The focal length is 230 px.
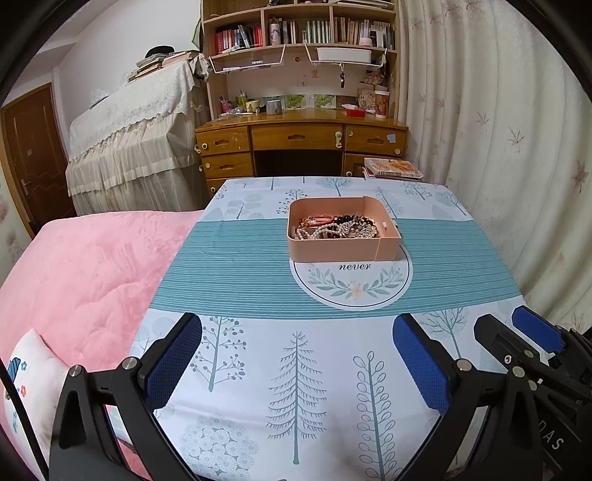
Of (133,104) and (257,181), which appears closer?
(257,181)

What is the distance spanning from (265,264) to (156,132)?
126.4 cm

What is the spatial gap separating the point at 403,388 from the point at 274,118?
4.166ft

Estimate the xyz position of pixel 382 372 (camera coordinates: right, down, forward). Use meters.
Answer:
(0.102, 0.141, 0.225)

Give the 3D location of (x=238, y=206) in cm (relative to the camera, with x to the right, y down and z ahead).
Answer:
(-13.0, -10.4, 51.0)

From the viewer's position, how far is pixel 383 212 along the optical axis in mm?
396

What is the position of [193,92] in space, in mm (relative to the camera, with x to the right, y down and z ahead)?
(-636, -993, 1065)

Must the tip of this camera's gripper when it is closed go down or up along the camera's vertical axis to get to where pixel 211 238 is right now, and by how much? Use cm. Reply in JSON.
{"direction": "up", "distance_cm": 6.0}

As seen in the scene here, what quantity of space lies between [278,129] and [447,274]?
1.073 m

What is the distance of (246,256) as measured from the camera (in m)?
0.385

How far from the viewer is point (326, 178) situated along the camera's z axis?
0.595m

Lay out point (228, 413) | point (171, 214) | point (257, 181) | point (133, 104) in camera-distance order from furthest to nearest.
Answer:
1. point (133, 104)
2. point (171, 214)
3. point (257, 181)
4. point (228, 413)

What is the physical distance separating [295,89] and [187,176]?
0.966m

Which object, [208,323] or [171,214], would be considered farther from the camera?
[171,214]

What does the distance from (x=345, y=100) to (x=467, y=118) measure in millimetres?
1084

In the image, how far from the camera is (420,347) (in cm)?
7.9

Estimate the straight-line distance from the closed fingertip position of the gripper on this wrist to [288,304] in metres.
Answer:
0.182

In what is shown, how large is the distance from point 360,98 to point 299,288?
4.857ft

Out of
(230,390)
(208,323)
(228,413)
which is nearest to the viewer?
(228,413)

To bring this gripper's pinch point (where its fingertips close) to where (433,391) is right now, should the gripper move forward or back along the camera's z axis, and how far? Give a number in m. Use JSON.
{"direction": "back", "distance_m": 0.069}

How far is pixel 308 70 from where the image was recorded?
1.221 m

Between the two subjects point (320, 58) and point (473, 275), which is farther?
point (320, 58)

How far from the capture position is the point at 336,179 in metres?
0.591

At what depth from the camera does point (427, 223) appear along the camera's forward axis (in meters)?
0.433

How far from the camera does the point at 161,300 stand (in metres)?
0.317

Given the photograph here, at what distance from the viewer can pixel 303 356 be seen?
25.0cm

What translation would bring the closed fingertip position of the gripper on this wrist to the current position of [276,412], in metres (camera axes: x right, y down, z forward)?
(-0.019, 0.138, 0.069)
